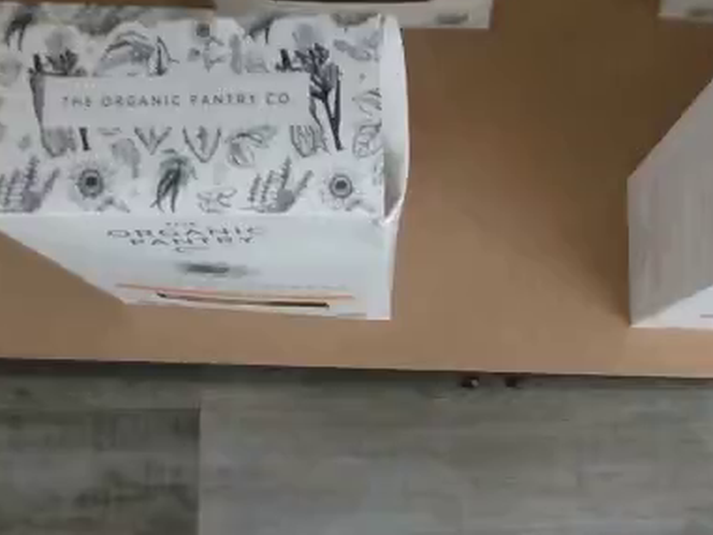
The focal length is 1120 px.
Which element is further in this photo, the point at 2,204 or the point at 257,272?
the point at 257,272

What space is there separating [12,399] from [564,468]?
0.28m

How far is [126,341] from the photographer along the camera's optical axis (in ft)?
1.62

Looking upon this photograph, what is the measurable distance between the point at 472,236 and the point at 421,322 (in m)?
0.04

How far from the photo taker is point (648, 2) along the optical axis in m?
0.51

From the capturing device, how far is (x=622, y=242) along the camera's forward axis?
49.4 cm

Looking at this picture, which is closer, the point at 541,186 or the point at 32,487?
the point at 541,186

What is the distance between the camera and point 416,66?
0.51m

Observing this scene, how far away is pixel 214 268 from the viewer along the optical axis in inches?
14.91

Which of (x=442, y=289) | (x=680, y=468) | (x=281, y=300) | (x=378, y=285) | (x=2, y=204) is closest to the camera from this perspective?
(x=2, y=204)

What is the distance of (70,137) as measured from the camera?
319 millimetres

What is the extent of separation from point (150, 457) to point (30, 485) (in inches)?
2.48

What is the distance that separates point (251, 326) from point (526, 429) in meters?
0.15

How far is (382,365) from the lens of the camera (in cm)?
49.1

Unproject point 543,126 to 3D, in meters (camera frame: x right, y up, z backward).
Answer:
(0.082, 0.061, -0.506)

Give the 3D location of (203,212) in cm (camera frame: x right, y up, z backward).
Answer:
(-4.3, 1.6, -31.8)

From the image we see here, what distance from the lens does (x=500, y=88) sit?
1.672 feet

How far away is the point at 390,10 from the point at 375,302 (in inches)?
5.23

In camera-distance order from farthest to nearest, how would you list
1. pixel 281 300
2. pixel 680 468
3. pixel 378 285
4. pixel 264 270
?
1. pixel 680 468
2. pixel 281 300
3. pixel 378 285
4. pixel 264 270

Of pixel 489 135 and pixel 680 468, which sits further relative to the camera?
pixel 680 468

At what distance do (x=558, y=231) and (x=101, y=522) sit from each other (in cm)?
26.4

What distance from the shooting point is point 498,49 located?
0.51m

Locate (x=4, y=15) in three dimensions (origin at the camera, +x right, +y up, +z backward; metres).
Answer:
(-0.102, 0.072, -0.328)
